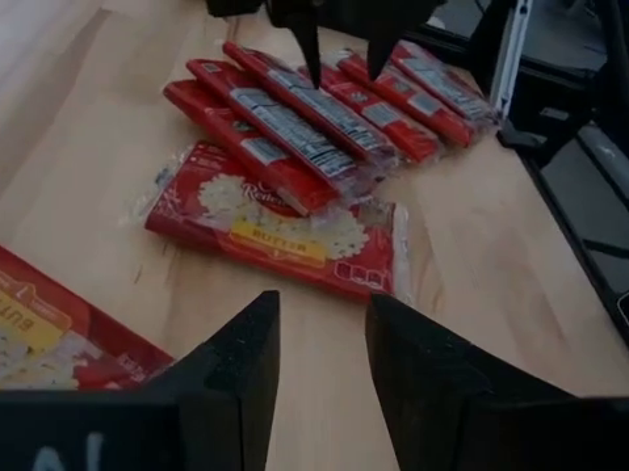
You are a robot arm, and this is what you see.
1. Along the viewing direction, how far away is the barcode located at (259, 146)?
(a) 5 cm
(b) 30 cm
(c) 16 cm
(d) 9 cm
(b)
2. Whether the red popcorn bag located at (216, 209) is to the gripper's right.
(a) No
(b) Yes
(a)
3. How far sideways must you move the gripper to be aligned with the barcode located at (259, 146)?
(a) right 3 cm
(b) left 3 cm
(b)
4. Find the distance between the red popcorn bag located at (216, 209) and the camera.
(a) 41 cm
(b) 18 cm
(c) 27 cm
(c)
